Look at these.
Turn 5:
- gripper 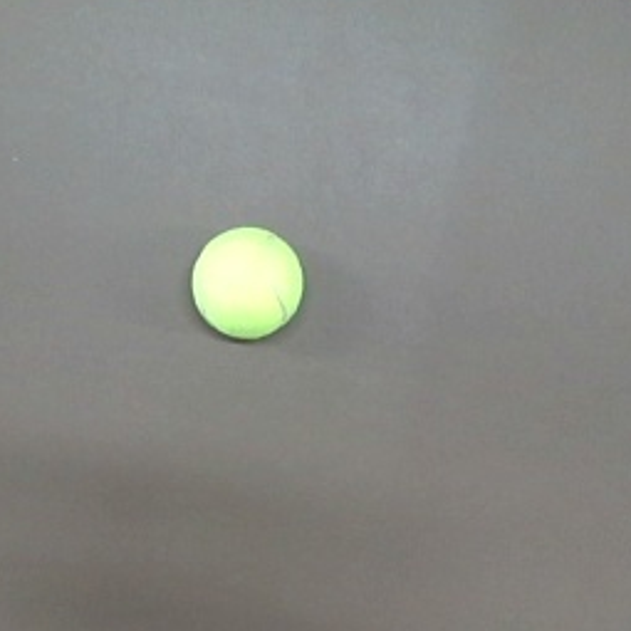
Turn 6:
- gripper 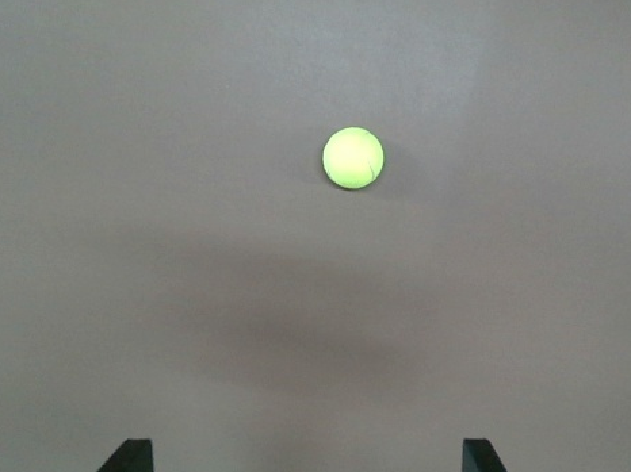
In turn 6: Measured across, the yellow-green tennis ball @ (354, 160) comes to three inches.
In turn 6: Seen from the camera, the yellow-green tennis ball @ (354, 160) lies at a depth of twenty-two inches.
